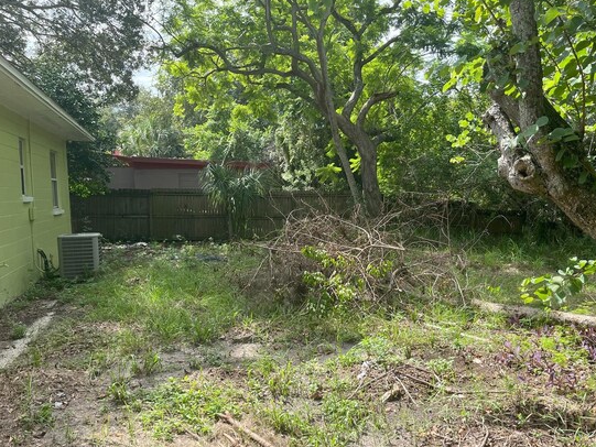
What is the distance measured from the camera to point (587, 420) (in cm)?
313

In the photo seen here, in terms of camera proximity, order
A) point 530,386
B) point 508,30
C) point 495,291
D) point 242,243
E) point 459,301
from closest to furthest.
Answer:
point 508,30, point 530,386, point 495,291, point 459,301, point 242,243

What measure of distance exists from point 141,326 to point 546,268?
23.2 ft

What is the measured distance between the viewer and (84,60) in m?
13.6

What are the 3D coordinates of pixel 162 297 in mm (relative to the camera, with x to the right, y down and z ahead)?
(-1785, 983, 6715)

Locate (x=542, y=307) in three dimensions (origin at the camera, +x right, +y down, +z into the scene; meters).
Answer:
(2.78, 0.96, 5.70)

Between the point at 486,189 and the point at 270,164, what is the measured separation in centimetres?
751

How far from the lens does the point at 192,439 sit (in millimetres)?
3086

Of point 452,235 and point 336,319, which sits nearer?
point 336,319

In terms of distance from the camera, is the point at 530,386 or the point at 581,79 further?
the point at 530,386

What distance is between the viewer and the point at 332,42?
1278 centimetres

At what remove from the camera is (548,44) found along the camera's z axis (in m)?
2.56

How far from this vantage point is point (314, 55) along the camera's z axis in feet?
43.7

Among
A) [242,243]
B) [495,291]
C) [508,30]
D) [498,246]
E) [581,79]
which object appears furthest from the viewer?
[498,246]

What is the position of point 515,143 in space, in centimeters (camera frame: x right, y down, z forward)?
(112, -41, 262)

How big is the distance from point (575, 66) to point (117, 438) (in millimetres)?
3250

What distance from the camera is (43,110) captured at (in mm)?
7718

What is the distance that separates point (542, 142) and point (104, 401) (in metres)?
3.35

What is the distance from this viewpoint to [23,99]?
22.6 feet

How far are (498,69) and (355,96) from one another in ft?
31.7

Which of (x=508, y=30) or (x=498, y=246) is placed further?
(x=498, y=246)

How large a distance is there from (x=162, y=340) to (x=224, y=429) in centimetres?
209

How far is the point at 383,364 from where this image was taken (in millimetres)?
4124
